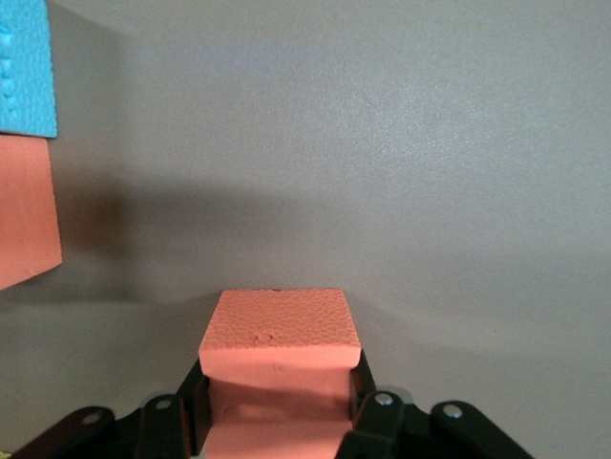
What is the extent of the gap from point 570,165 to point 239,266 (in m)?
0.17

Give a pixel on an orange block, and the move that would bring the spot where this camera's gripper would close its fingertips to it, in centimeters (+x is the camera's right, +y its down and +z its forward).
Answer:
(277, 359), offset (0.0, -1.4, -3.3)

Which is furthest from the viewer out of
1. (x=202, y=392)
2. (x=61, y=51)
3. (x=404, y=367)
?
(x=404, y=367)

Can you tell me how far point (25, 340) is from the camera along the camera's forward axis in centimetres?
18.2

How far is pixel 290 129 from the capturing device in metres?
0.17

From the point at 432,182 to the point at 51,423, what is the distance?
0.23 meters

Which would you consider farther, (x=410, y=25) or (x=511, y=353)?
(x=511, y=353)

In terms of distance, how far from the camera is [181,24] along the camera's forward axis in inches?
6.37

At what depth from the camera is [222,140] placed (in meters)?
0.17

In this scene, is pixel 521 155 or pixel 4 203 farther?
pixel 521 155

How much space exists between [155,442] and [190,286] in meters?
0.10

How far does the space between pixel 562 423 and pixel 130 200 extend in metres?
0.26

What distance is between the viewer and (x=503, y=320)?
0.19 m

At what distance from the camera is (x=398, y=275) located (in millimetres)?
187

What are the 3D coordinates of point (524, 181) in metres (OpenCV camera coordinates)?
(0.108, -0.025, 0.182)

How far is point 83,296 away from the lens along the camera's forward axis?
180mm

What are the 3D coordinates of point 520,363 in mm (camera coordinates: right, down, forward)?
(116, 72, 199)

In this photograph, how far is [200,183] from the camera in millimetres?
174
